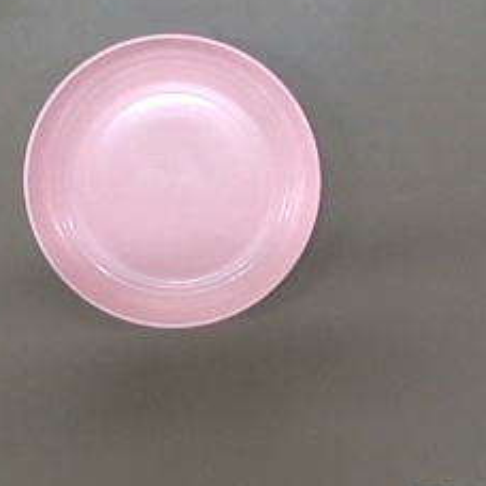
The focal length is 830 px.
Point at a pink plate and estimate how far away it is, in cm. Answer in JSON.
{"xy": [169, 154], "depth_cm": 57.2}
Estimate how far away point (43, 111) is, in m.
0.54
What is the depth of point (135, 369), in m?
0.59
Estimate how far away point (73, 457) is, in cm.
60.2
